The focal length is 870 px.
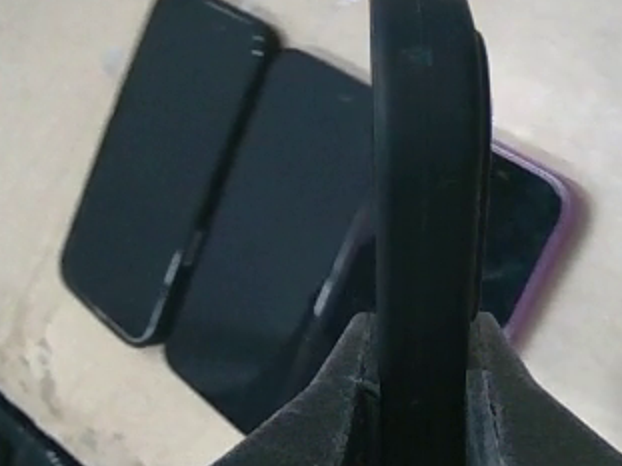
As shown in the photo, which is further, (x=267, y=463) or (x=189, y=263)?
(x=189, y=263)

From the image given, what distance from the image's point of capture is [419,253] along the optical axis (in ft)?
0.335

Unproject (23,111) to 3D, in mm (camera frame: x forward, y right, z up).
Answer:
(471, -145, 63)

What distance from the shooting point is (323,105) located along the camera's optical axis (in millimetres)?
334

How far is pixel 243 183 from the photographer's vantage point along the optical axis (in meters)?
0.360

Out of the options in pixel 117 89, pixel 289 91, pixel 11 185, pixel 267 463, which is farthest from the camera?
pixel 11 185

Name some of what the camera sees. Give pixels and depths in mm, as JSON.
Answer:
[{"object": "black phone", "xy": [427, 107], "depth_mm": 94}]

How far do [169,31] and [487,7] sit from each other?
0.487 ft

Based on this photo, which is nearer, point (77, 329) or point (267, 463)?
point (267, 463)

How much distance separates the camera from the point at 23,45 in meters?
0.474

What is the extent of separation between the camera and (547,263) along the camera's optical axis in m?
0.276

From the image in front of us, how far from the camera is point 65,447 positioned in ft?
1.425

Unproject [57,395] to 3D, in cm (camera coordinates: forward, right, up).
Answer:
(44.1, -12.1, -7.9)

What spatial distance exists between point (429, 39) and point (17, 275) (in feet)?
1.331

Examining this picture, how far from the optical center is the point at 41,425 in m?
0.447

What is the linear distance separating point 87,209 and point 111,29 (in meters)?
0.088

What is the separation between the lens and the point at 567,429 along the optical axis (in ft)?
0.296
